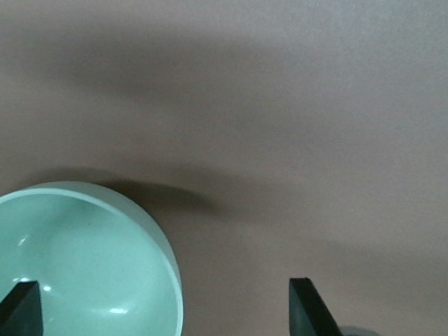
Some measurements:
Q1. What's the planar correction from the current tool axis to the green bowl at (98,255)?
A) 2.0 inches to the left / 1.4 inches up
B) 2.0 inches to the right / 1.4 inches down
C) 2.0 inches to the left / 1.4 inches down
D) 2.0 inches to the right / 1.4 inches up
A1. C)

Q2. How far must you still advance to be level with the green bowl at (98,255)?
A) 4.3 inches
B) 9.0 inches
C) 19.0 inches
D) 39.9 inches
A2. A)

